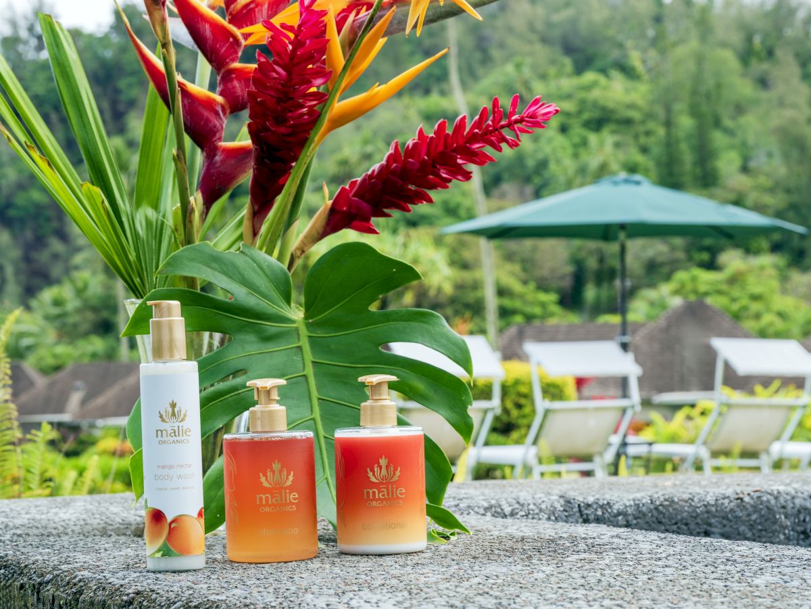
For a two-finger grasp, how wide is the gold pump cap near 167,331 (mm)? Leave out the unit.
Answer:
28
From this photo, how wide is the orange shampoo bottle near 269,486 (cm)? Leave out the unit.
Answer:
7.1
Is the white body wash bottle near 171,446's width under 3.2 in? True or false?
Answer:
true
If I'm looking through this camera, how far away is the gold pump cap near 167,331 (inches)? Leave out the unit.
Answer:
43.8
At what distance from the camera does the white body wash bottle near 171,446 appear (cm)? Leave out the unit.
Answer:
111.4
